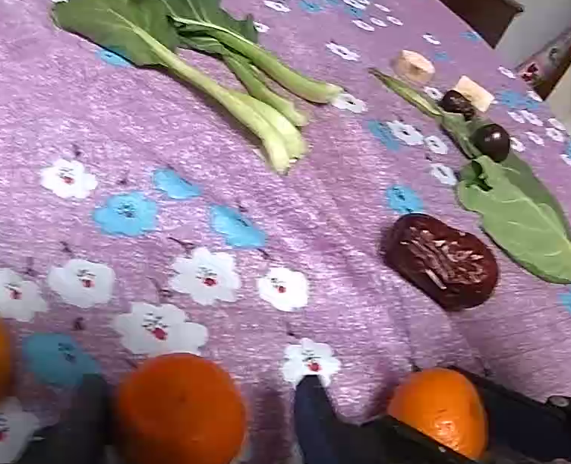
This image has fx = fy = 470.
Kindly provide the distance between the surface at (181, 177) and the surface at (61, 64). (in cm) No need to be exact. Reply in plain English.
About 10cm.
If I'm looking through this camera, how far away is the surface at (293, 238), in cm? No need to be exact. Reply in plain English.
It's 18cm away.
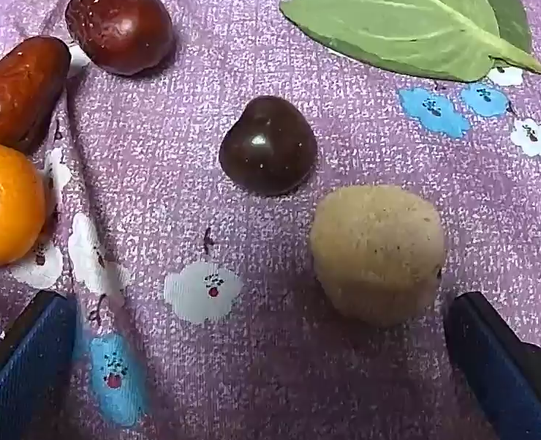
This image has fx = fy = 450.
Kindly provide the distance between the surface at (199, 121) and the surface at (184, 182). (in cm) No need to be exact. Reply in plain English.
About 2cm.
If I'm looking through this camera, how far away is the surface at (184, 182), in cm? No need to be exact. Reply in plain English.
It's 13cm away.
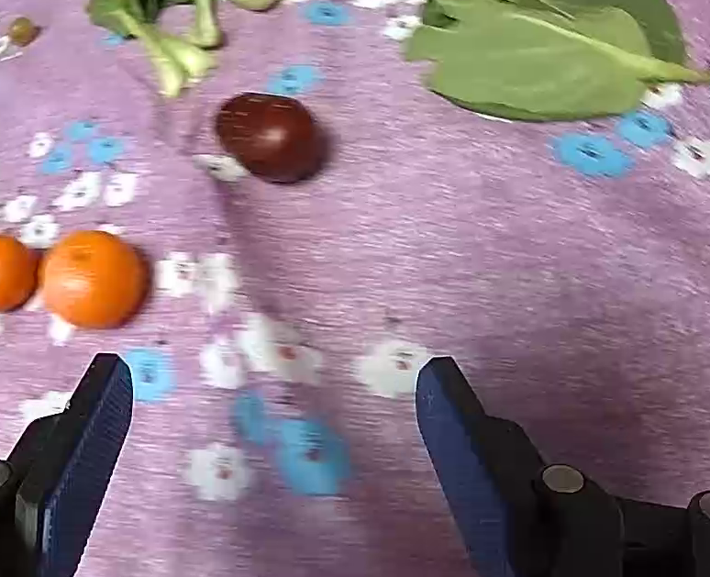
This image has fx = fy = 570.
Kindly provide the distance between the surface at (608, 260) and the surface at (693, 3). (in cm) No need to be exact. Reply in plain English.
About 15cm.
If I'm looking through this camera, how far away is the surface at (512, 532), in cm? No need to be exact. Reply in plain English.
It's 7cm away.
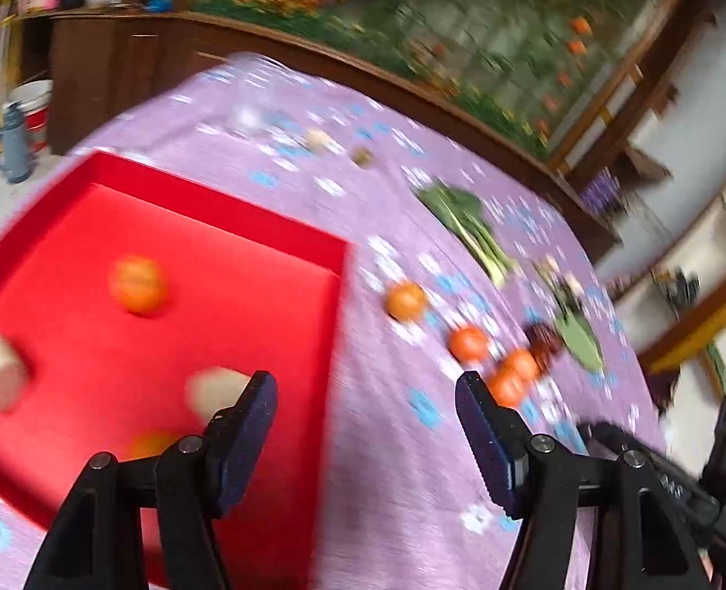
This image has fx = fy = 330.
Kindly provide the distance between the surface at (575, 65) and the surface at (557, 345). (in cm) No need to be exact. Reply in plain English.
About 149cm.
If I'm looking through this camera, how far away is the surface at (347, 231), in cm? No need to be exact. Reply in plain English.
It's 31cm away.
